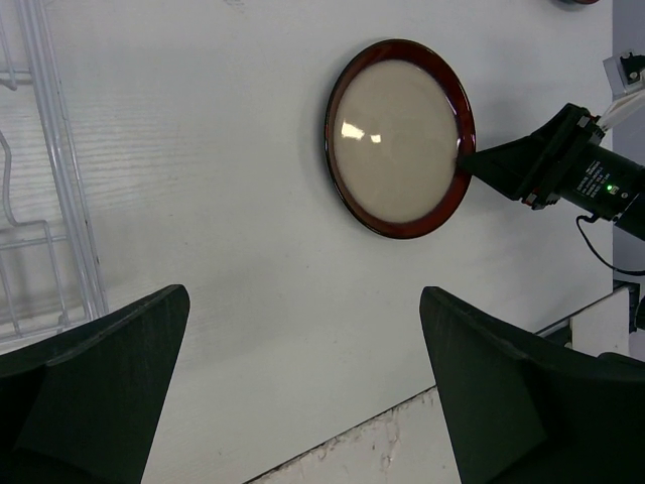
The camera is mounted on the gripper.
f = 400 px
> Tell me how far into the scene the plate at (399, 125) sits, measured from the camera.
0.424 metres
